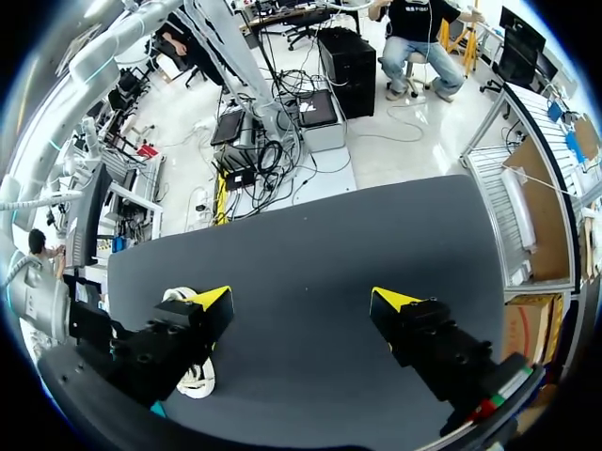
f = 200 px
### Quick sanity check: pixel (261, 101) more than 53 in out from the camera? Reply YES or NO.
NO.

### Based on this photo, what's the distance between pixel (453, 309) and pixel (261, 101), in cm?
114.7 cm.

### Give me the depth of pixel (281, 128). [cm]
113.4 cm.

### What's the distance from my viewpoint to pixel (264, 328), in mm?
310 mm.

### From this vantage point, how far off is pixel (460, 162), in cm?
102.7 cm.

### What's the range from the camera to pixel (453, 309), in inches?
9.7 in.

